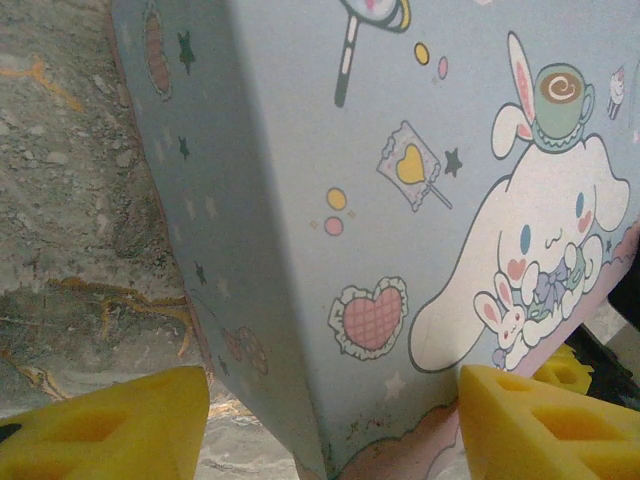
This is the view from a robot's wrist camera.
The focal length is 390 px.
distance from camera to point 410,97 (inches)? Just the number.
3
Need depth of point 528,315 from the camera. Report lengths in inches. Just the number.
4
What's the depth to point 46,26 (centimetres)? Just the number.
9
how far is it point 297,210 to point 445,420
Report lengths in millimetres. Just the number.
65
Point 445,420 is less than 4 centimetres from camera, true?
no
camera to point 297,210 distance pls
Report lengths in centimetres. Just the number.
6
